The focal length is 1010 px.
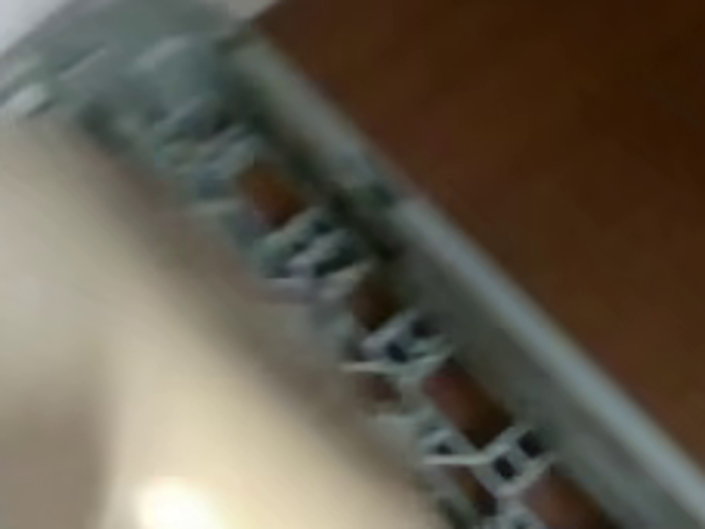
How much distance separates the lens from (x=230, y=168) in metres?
0.469

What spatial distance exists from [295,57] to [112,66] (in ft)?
0.329

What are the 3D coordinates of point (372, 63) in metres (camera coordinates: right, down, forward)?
(0.010, -0.100, 0.495)

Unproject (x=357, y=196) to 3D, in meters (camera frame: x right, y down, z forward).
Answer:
(0.002, -0.027, 0.396)

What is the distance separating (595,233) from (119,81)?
0.734 feet

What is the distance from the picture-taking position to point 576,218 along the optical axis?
1.471ft

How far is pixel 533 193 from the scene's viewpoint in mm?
456

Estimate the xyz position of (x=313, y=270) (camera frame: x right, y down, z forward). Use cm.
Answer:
(-1.7, 0.3, 44.4)

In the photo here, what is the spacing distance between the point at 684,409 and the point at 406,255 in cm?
13.3

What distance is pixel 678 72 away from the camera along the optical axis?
1.529ft

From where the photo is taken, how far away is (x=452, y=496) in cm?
40.0

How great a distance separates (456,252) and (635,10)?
0.673 ft

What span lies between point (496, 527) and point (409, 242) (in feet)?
0.386

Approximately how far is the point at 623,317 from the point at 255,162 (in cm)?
18.0

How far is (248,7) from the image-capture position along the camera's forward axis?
1.682 ft

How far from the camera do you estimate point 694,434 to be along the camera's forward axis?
1.337 ft

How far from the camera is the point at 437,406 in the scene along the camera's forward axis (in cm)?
41.4

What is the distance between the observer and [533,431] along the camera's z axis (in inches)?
15.85
